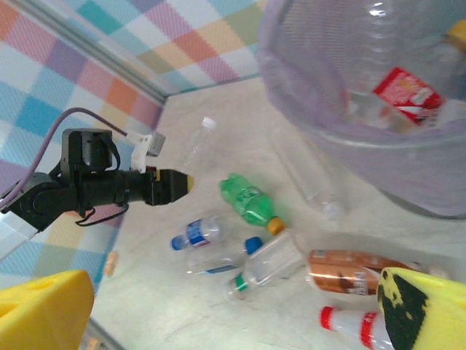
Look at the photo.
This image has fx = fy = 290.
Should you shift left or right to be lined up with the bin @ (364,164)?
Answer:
right
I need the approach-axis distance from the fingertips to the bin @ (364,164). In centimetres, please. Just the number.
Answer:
12
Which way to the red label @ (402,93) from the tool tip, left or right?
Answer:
right
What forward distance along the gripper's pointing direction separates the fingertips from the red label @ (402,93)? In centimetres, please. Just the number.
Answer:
21
